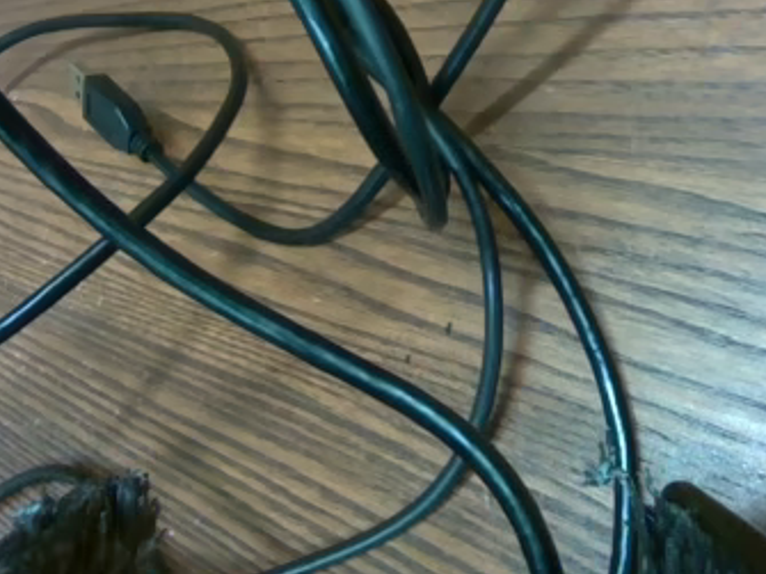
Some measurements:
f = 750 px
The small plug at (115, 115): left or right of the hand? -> Left
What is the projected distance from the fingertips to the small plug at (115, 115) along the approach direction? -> 15.3 cm
